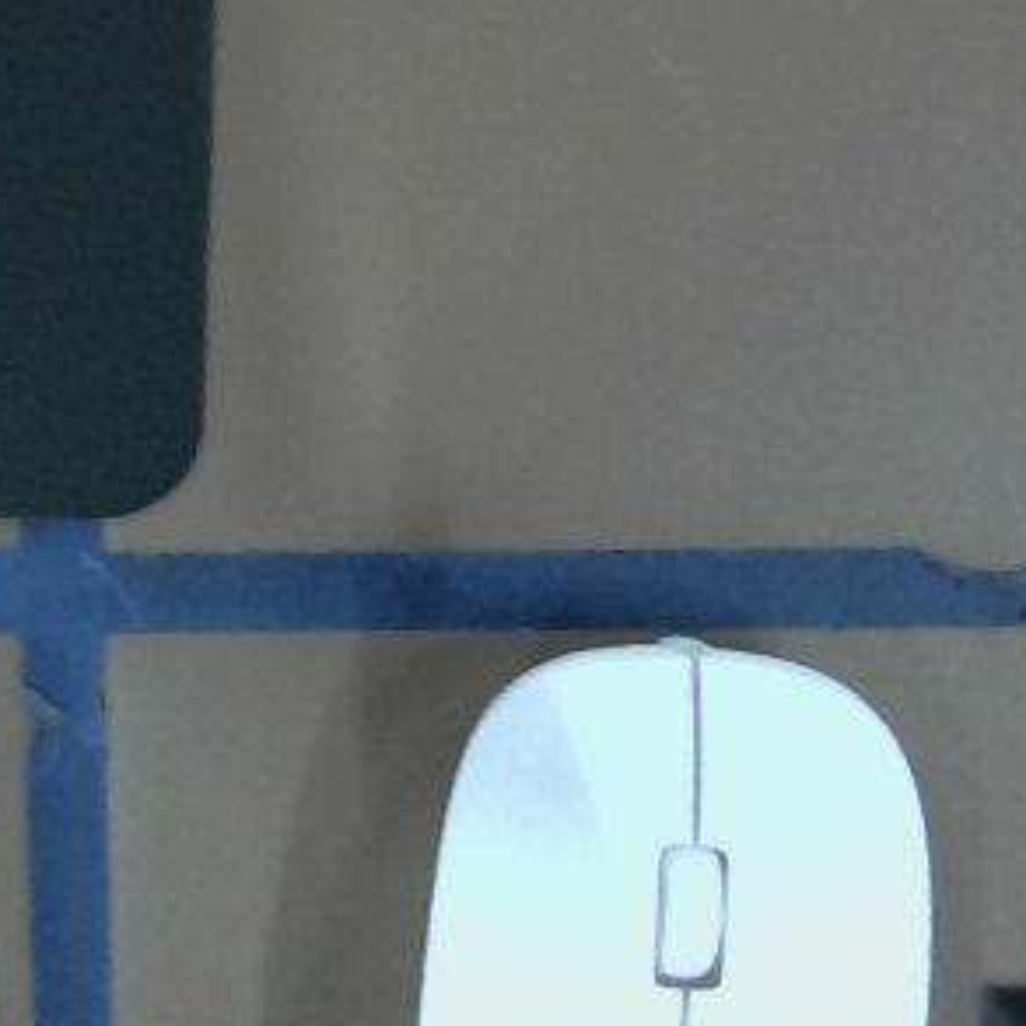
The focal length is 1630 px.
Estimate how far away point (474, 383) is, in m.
0.19
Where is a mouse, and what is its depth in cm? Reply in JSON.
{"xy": [681, 901], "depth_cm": 18.1}
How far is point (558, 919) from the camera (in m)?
0.18
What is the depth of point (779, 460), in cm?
19.4
